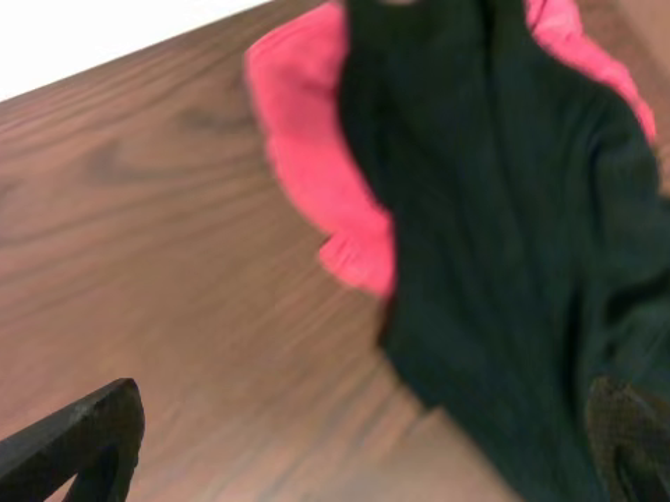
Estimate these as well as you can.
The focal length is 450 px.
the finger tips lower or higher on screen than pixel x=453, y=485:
higher
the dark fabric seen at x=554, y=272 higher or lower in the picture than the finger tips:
higher
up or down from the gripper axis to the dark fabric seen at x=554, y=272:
down
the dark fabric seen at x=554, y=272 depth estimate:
33.5cm
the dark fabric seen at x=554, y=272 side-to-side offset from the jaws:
14.3cm right
